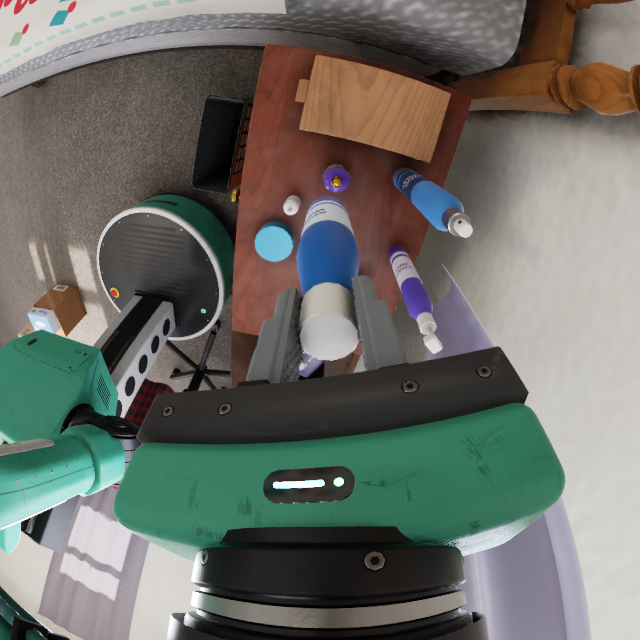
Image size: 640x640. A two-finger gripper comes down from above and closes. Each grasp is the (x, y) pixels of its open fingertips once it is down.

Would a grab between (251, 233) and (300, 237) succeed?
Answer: Yes

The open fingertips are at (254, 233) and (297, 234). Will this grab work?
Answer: Yes

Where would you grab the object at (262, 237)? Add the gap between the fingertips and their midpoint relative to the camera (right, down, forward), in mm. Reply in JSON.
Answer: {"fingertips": [[253, 229], [297, 249]], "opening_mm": 88, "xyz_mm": [-79, -144, 506]}

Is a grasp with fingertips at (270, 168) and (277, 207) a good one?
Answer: No

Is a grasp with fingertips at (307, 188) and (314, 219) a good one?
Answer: No

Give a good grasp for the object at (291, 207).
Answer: [[278, 200], [303, 212]]

